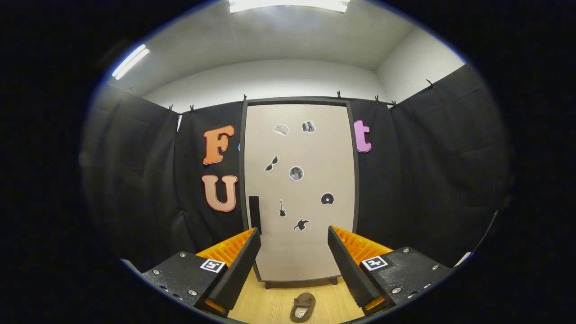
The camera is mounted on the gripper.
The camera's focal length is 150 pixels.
Depth estimate for the shoe cabinet @ (299, 193), please. I need it in inches. Digits only.
16.6
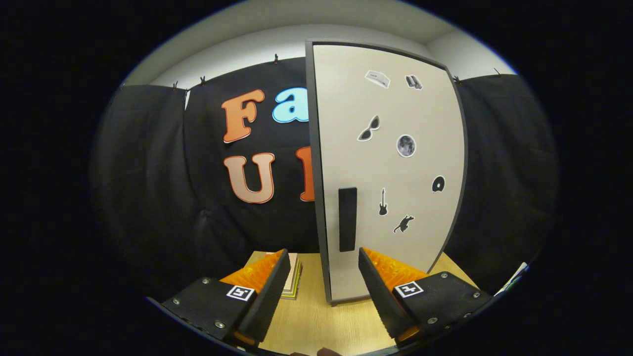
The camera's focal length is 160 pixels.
Depth estimate for the dark vertical handle @ (347, 219), please. I need it in inches. Digits only.
10.7
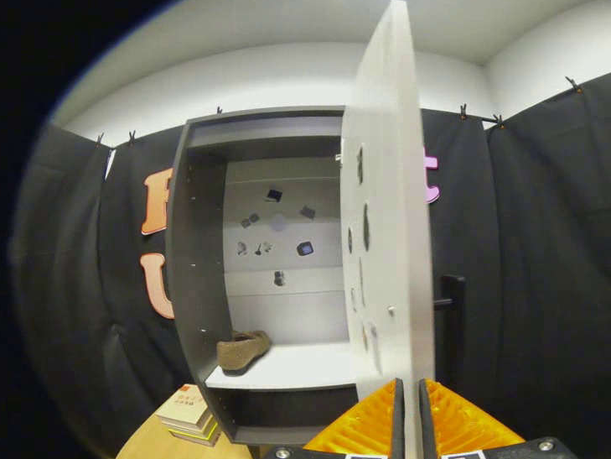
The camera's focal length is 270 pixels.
Depth estimate for the surface at (540, 447), please. I need it in inches. Digits only.
1.2
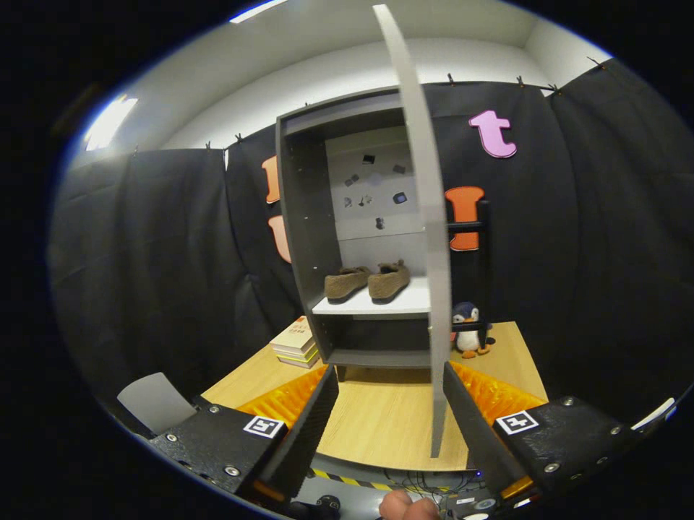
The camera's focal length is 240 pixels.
Depth estimate for the grey shoe cabinet @ (301, 238), please. I need it in inches. Digits only.
24.6
